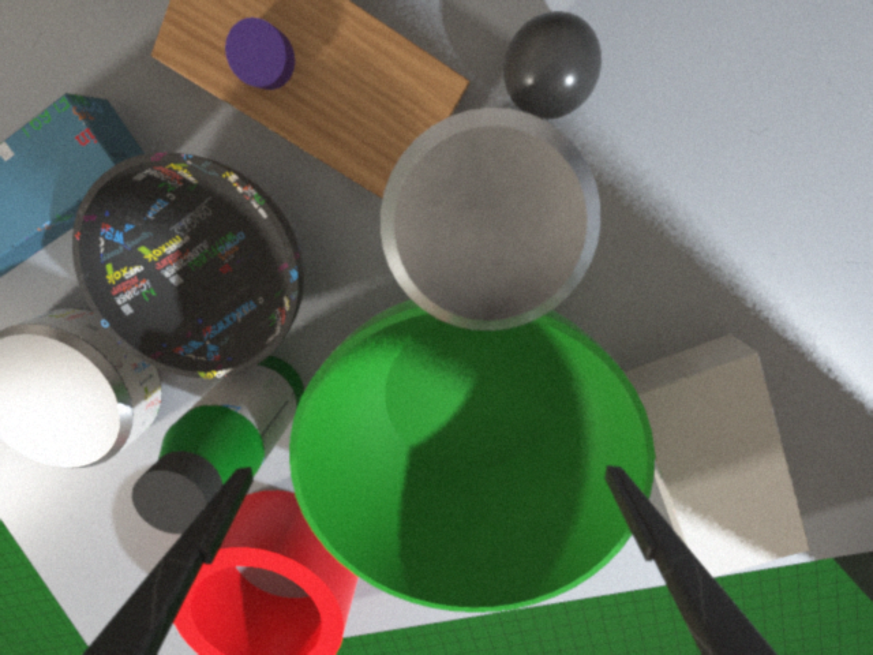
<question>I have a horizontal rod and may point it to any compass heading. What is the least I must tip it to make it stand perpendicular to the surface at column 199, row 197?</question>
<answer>approx. 54°</answer>
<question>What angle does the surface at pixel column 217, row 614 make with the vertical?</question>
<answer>approx. 0°</answer>
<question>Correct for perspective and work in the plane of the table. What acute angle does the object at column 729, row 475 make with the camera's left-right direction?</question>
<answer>approx. 66°</answer>
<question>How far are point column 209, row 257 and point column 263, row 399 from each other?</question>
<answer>approx. 81 mm</answer>
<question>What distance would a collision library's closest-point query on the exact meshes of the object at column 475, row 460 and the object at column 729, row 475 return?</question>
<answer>approx. 15 mm</answer>
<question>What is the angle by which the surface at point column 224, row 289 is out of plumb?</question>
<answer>approx. 90°</answer>
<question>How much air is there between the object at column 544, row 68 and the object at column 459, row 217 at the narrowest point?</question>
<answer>approx. 12 mm</answer>
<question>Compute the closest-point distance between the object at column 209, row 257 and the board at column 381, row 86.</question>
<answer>approx. 26 mm</answer>
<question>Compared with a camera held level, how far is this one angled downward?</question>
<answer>approx. 70°</answer>
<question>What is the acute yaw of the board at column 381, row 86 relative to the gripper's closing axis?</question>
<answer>approx. 31°</answer>
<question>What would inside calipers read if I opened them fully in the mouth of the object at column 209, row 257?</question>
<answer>approx. 97 mm</answer>
